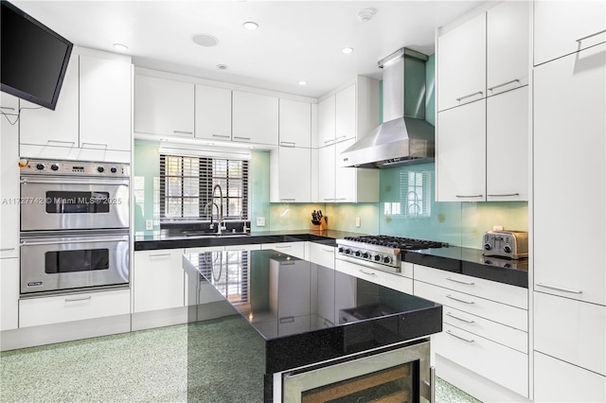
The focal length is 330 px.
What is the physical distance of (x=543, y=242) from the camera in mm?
1744

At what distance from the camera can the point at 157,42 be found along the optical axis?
2.93 meters

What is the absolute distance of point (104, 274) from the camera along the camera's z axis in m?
3.06

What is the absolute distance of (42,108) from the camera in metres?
2.87

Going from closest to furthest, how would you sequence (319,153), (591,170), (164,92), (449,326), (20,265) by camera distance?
(591,170) → (449,326) → (20,265) → (164,92) → (319,153)

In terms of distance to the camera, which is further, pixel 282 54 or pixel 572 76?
pixel 282 54

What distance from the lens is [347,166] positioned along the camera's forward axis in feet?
11.6

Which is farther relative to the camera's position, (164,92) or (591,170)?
(164,92)

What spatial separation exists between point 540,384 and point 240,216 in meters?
3.45

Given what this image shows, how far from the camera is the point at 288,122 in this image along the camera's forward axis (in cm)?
427

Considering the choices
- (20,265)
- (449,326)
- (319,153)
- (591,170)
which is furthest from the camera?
(319,153)

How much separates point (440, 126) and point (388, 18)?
3.09 feet

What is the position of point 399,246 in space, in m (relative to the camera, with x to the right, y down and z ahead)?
(0.82, 0.38, 2.79)

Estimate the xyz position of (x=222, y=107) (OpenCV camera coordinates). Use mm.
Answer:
(-950, -1105, 3842)

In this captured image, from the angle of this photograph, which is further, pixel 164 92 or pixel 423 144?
pixel 164 92

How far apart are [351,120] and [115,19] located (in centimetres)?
244

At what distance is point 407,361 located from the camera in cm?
102

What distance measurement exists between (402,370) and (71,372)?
2597 mm

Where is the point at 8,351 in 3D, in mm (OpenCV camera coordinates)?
(-2510, 1277, 2787)

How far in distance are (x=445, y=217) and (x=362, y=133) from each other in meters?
1.33

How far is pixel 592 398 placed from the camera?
1543mm

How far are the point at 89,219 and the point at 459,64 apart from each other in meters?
3.44

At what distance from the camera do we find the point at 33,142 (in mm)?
2832
